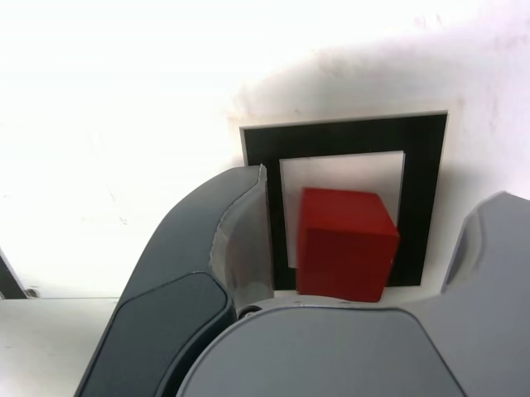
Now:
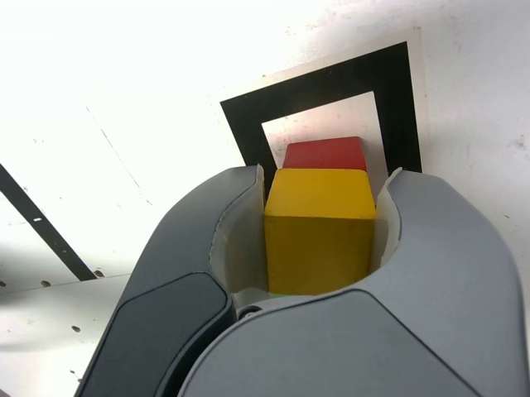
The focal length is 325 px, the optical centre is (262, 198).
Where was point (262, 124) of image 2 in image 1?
[280, 160]
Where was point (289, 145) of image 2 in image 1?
[306, 189]
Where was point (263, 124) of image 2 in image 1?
[282, 161]
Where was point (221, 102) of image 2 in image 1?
[241, 129]
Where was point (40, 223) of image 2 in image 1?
out of view
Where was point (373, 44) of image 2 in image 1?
[416, 106]
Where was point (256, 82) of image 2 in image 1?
[286, 115]
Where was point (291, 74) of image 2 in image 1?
[327, 116]
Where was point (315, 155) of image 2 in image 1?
[339, 206]
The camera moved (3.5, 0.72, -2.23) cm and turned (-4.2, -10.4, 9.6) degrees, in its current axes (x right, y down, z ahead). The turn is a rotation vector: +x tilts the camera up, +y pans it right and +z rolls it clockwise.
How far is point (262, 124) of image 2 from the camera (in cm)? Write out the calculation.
In image 1: (280, 160)
Lens distortion: small
With the camera's turn undone = (280, 160) rotated by (4.2, 10.4, -9.6) degrees = (332, 127)
Disparity in x = 332 - 262 = 70 px
Pixels from centre = 332 - 262 = 70 px
Depth = (focal length · move right - pixels from centre · move ahead) / disparity = (325 · 3.5 - 70 · (-2.23)) / 70 = (1137.5 - (-156.1)) / 70 = 1293.6 / 70 = 18.5 cm
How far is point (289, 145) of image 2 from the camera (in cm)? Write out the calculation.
In image 1: (306, 189)
Lens distortion: small
With the camera's turn undone = (306, 189) rotated by (4.2, 10.4, -9.6) degrees = (364, 152)
Disparity in x = 364 - 289 = 75 px
Pixels from centre = 364 - 262 = 102 px
Depth = (focal length · move right - pixels from centre · move ahead) / disparity = (325 · 3.5 - 102 · (-2.23)) / 75 = (1137.5 - (-227.46)) / 75 = 1364.96 / 75 = 18.2 cm
